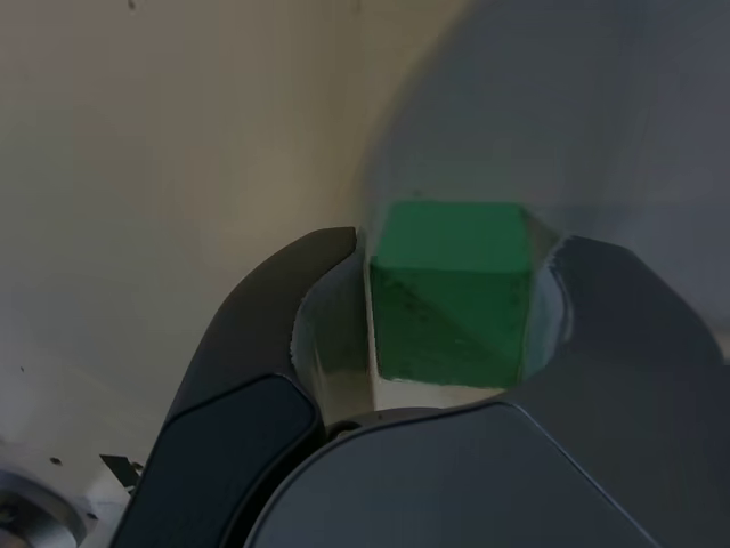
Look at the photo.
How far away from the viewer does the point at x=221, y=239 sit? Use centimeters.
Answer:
roughly 16.5 centimeters
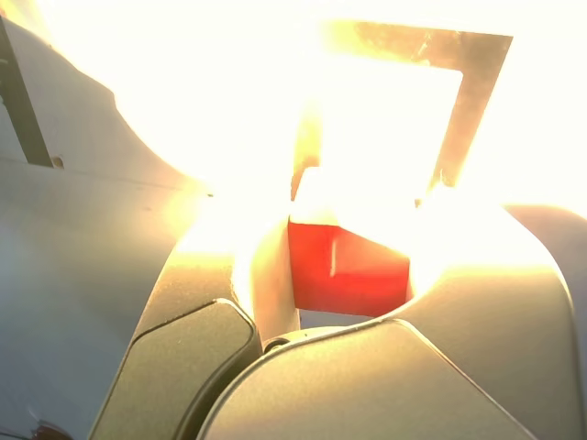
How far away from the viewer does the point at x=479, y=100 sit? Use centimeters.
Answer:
roughly 17.8 centimeters
